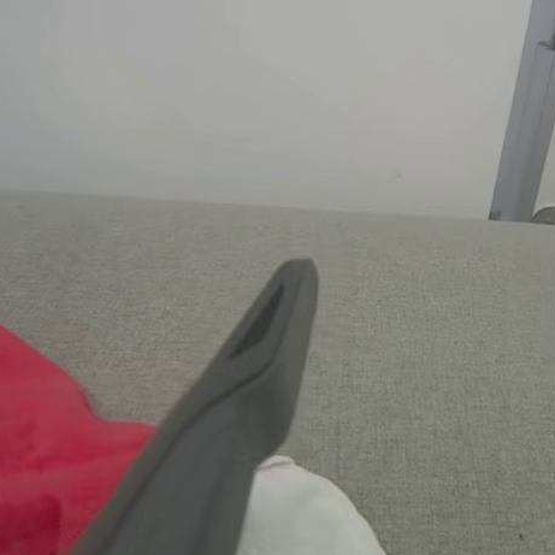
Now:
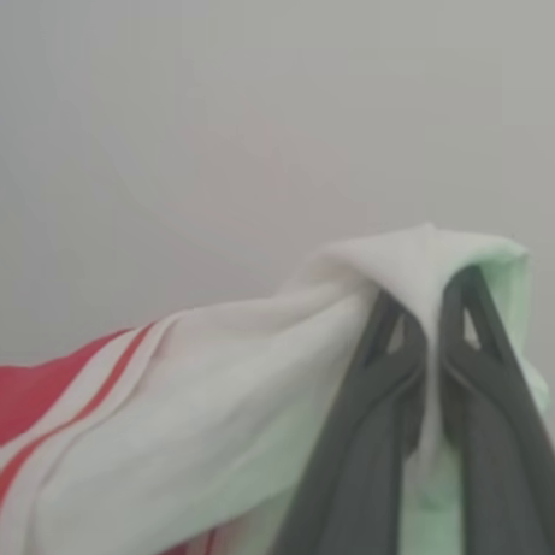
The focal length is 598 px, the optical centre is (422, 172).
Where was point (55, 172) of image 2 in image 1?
out of view
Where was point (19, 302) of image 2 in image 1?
out of view
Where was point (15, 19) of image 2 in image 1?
out of view
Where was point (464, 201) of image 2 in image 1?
out of view
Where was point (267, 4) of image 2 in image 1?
out of view
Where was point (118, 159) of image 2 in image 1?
out of view
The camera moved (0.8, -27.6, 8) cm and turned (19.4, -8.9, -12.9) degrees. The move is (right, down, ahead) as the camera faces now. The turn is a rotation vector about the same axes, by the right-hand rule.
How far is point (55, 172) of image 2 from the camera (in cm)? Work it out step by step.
Same point in image 1: out of view, so can't triangulate
Depth by eye ≈ 45.2 cm
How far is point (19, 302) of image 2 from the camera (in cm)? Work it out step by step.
Same point in image 1: out of view, so can't triangulate
Depth by eye ≈ 47.3 cm
